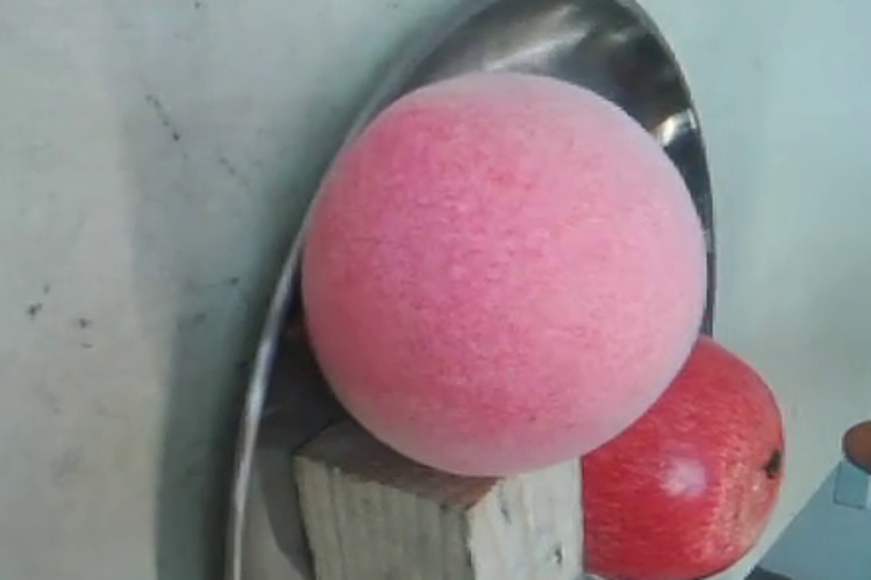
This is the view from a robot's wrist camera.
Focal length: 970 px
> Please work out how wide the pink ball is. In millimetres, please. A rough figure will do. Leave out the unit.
73
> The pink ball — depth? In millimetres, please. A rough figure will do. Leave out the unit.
159
